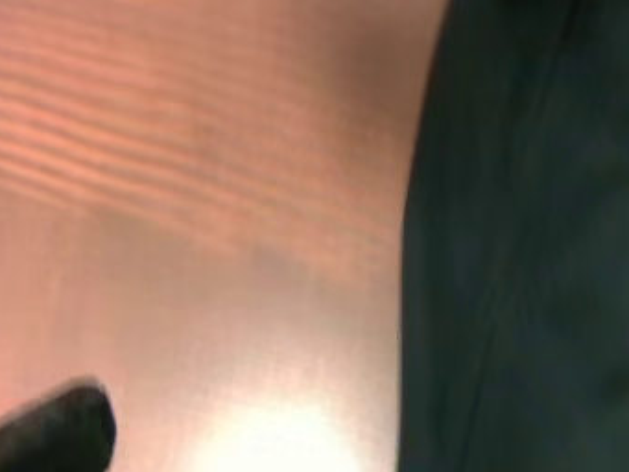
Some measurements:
**Question:** Find the distance between the spot at pixel <382, 238> and the camera. (Unit: cm) Reply in plain English.
**Answer:** 28.5 centimetres from the camera.

**Question:** How far away does the spot at pixel <543, 371> sit from the point where this was shot (cm)? Reply in plain English.
**Answer:** I'd estimate 27.5 centimetres.

**Question:** What is the distance between the camera and the spot at pixel <96, 437> (cm)? Reply in plain English.
**Answer:** 9.8 centimetres.

**Question:** What distance separates the spot at pixel <443, 142> from the camera (cm)? Reply in plain English.
**Answer:** Approximately 28.3 centimetres.

**Question:** Tell me how far it is between the spot at pixel <543, 371> and the spot at pixel <443, 142>. (Unit: cm) Reply in plain English.
**Answer:** It comes to 11.9 centimetres.

**Question:** How far does the camera sit from the spot at pixel <61, 373> (cm)? Reply in plain English.
**Answer:** Depth: 29.9 centimetres.

**Question:** Estimate how far from the lens the spot at pixel <380, 402> is. (Unit: cm) Reply in plain English.
**Answer:** Roughly 28.3 centimetres.

**Question:** Let me know the depth of the spot at pixel <222, 35>. (Unit: cm) Reply in plain English.
**Answer:** About 29.6 centimetres.

